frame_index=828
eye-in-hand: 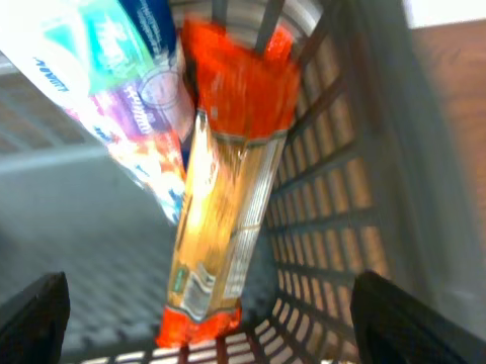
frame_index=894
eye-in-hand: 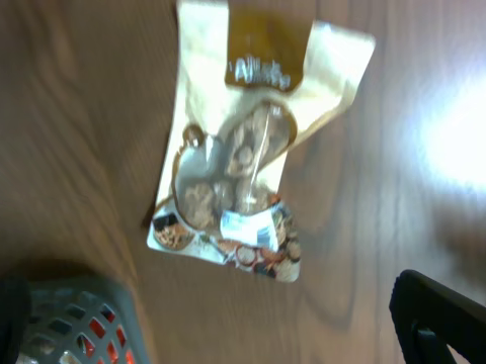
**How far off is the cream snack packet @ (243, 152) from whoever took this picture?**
about 28.2 cm

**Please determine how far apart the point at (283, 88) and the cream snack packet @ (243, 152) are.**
about 6.1 cm

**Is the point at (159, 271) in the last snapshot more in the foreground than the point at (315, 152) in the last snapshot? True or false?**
false

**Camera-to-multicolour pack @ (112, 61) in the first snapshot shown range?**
about 14.0 cm

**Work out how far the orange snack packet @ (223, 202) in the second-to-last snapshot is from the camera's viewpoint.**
about 23.4 cm

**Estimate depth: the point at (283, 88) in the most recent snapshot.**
about 25.8 cm

